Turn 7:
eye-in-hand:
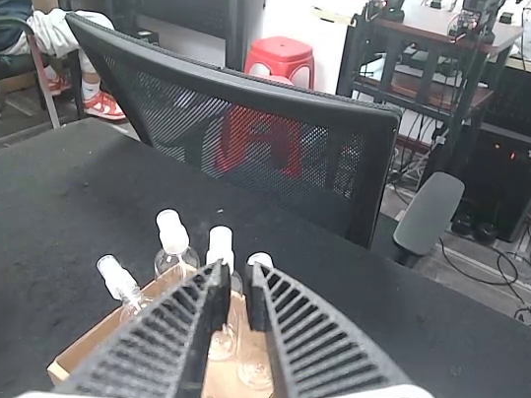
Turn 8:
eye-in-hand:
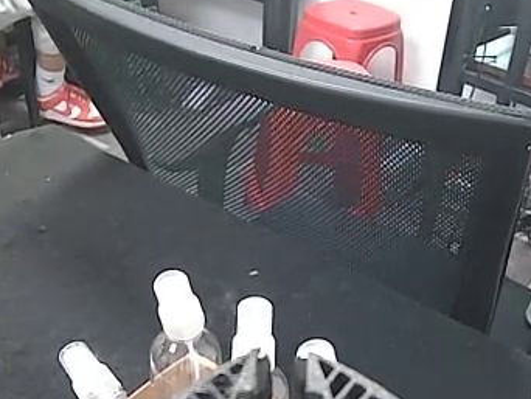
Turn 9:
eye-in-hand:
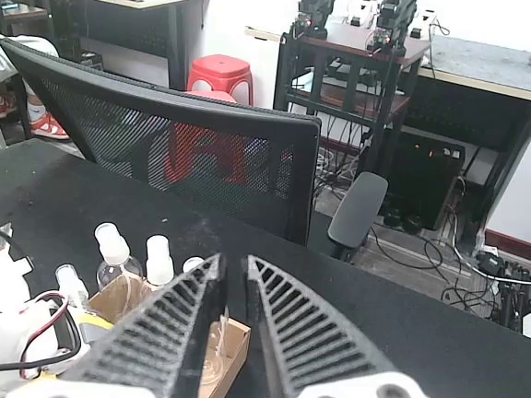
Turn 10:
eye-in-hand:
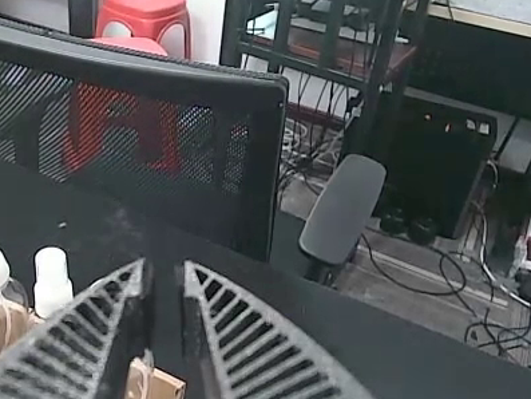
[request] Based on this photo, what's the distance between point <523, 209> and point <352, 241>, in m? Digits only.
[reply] 1.110
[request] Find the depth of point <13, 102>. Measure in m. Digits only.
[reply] 0.518
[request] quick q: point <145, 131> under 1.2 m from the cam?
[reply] Yep
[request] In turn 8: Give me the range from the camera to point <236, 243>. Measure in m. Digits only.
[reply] 0.604
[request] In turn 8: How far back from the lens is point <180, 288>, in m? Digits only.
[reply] 0.323
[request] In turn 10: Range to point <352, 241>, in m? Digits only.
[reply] 0.705
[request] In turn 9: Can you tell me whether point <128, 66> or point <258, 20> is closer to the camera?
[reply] point <258, 20>
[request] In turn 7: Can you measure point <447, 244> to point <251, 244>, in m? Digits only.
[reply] 1.112
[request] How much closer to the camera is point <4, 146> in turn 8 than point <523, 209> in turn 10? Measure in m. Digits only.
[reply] 0.927
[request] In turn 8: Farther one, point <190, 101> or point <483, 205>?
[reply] point <190, 101>
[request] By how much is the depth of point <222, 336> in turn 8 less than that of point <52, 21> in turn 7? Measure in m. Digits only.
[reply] 1.196
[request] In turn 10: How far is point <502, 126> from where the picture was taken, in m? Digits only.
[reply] 1.611
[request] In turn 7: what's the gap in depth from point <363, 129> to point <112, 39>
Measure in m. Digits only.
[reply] 0.079
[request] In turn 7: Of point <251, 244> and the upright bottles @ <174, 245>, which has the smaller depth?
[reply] upright bottles @ <174, 245>
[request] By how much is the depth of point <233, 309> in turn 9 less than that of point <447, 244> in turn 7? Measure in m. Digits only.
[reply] 0.994
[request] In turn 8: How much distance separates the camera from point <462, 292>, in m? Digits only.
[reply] 0.522
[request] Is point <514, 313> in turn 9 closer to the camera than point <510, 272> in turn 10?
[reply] Yep
